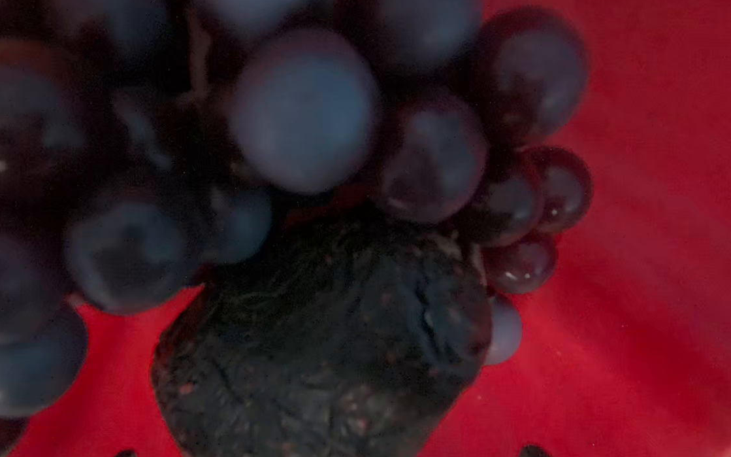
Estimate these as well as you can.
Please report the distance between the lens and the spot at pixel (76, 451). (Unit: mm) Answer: 106 mm
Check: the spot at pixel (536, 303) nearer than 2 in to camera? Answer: no
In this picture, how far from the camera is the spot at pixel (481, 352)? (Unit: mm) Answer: 78 mm
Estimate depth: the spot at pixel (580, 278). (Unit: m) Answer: 0.119 m
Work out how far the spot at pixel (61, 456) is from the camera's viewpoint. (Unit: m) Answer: 0.104 m
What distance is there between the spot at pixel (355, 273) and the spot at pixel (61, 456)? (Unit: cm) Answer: 9.4 cm
